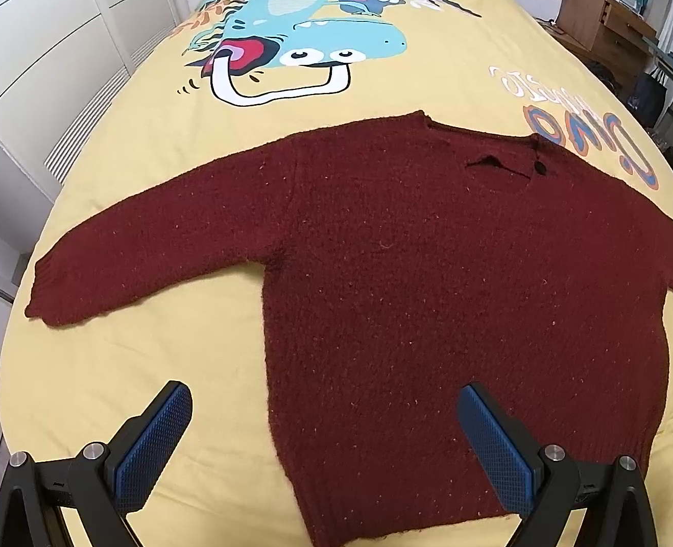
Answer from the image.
(1) Would you say the spot at pixel (154, 294) sits under 10 cm away from the camera? (Y/N)
Solution: N
(2) Would you say the spot at pixel (414, 494) sits under 52 cm away from the camera? (Y/N)
Solution: Y
(3) Would you say the spot at pixel (421, 99) sits under 70 cm away from the camera? (Y/N)
Solution: Y
(4) Would you say the spot at pixel (280, 409) sits under 55 cm away from the camera? (Y/N)
Solution: Y
(5) Would you say the spot at pixel (483, 515) sits under 40 cm away from the camera? (Y/N)
Solution: Y
(6) Would you say the spot at pixel (358, 104) sits under 20 cm away from the camera? (Y/N)
Solution: N
(7) Could you estimate how far the spot at pixel (211, 73) is from the camera? Answer in a sentence.
Solution: The distance from the camera to the spot at pixel (211, 73) comes out to 54.6 cm.
